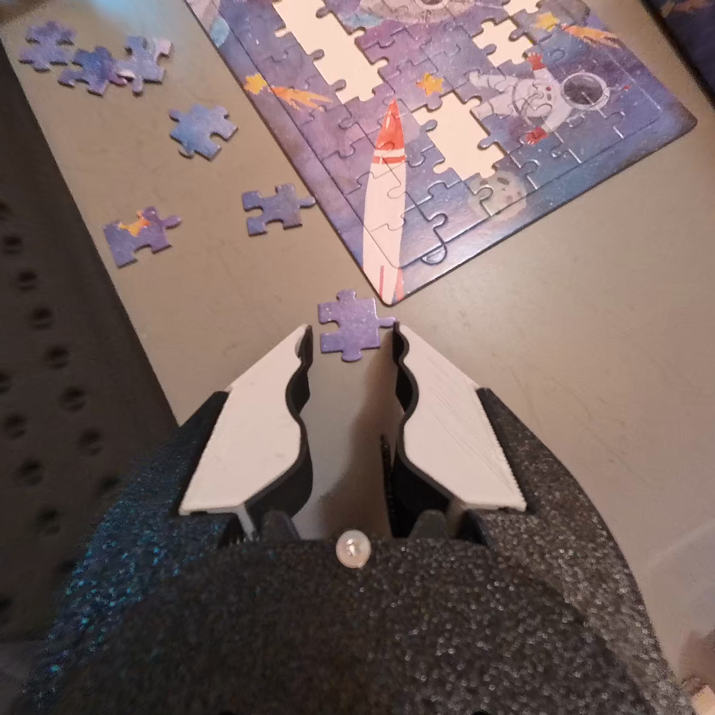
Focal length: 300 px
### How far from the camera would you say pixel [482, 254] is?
About 0.16 m from the camera.

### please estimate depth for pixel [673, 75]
Estimated at 0.18 m.

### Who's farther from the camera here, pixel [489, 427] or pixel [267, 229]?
I think pixel [267, 229].

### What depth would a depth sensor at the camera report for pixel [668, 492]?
Maybe 0.14 m.

